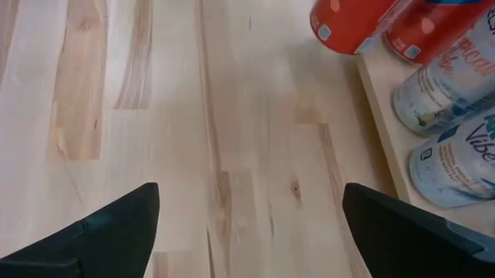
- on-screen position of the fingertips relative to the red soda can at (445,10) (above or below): Below.
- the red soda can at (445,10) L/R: Right.
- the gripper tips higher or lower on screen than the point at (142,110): Lower.
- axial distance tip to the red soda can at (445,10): 16.9 centimetres.
